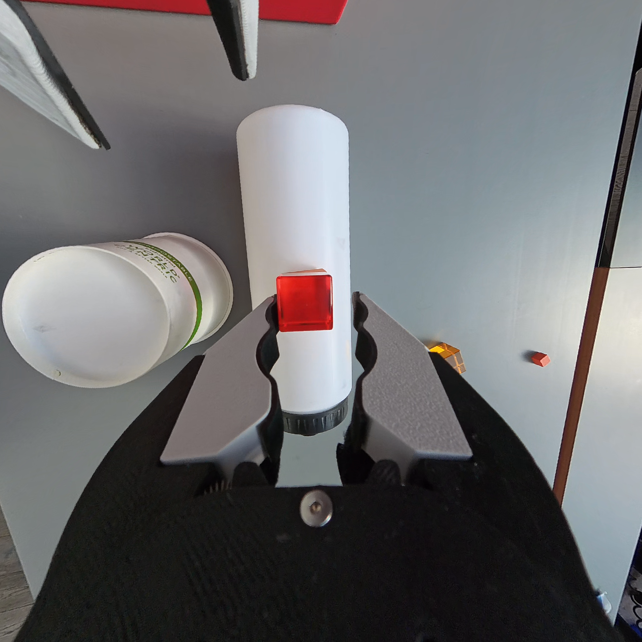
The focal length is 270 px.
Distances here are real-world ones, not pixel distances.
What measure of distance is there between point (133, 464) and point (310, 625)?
4.8 centimetres

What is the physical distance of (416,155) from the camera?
0.758ft

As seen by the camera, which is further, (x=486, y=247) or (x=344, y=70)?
(x=486, y=247)

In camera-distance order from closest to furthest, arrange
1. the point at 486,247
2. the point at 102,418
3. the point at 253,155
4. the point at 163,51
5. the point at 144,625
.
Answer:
the point at 144,625 < the point at 253,155 < the point at 163,51 < the point at 102,418 < the point at 486,247

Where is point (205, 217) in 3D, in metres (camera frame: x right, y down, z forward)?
(-0.091, -0.081, 0.211)

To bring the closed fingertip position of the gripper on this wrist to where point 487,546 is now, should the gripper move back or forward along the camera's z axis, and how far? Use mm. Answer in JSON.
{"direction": "back", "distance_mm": 108}

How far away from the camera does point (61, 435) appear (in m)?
0.23

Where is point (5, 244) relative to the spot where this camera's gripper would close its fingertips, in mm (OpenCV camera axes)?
(-222, -41, 38)

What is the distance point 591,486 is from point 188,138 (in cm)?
60.6

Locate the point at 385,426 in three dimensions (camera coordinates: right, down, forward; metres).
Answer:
(0.016, 0.027, 0.069)

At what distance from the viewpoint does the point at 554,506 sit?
5.4 centimetres

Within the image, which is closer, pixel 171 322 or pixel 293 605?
pixel 293 605

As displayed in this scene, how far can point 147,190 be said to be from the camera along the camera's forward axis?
0.20 metres

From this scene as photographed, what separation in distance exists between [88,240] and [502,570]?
0.27 meters

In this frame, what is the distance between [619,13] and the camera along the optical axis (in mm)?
235

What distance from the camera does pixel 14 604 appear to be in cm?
103.7

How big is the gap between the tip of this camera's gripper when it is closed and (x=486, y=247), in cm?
20.4

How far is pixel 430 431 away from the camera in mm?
68

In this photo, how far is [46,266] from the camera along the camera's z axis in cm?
10.8

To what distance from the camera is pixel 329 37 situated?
201 mm

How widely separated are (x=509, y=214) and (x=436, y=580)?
0.30 metres

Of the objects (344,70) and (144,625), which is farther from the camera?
(344,70)

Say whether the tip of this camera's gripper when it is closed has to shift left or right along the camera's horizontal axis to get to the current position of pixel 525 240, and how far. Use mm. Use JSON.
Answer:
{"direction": "right", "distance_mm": 205}

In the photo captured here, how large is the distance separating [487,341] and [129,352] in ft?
1.01

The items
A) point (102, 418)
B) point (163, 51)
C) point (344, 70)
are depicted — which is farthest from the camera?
point (102, 418)

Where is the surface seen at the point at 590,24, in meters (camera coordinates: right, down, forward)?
(0.232, -0.256, 0.232)

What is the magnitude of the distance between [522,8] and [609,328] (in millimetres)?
326
